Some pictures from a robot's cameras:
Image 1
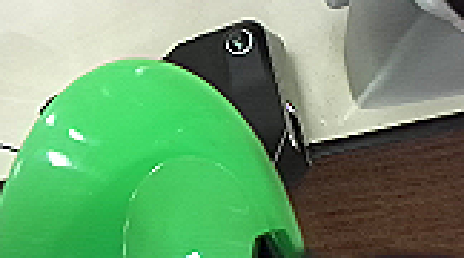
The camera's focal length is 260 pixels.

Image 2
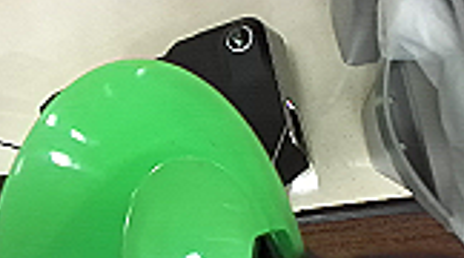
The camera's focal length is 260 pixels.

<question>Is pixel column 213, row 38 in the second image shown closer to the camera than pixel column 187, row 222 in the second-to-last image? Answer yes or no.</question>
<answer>No</answer>
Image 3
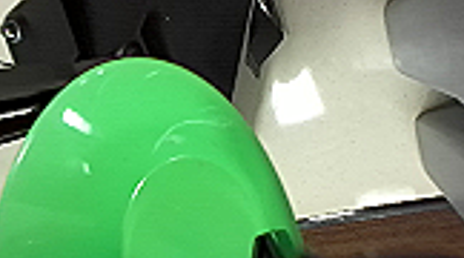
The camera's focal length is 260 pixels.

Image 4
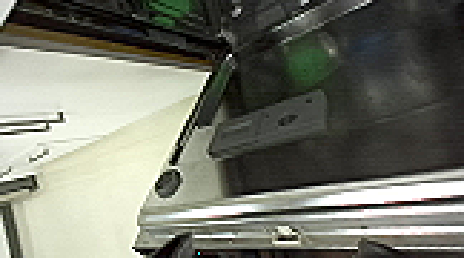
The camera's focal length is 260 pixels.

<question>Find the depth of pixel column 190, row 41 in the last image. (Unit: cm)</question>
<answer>About 77 cm</answer>
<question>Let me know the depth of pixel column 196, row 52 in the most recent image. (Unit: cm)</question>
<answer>About 78 cm</answer>
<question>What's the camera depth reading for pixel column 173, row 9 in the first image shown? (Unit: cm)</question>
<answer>About 100 cm</answer>
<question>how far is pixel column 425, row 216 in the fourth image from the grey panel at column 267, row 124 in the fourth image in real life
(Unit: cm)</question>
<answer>About 24 cm</answer>
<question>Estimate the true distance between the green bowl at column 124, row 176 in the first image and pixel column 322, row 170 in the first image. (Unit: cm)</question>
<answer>About 70 cm</answer>
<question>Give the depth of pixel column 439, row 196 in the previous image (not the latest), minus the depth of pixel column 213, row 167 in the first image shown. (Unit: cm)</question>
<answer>55 cm</answer>
